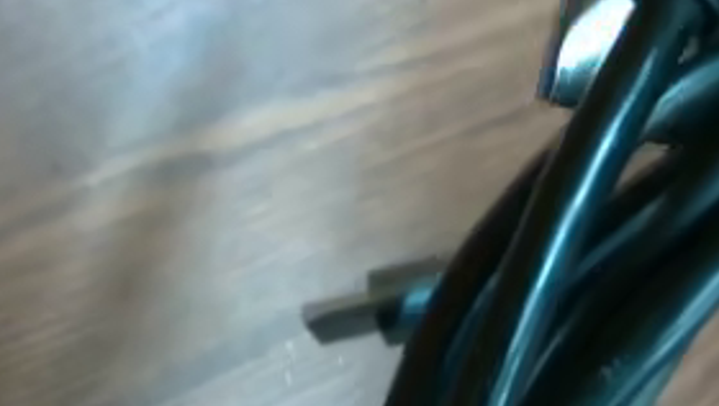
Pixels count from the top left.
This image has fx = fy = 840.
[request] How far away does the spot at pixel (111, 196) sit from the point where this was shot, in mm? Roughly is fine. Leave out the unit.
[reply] 287
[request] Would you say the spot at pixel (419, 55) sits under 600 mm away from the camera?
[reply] Yes
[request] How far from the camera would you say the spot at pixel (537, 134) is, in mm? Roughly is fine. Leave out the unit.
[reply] 331
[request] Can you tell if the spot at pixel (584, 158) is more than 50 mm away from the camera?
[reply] Yes
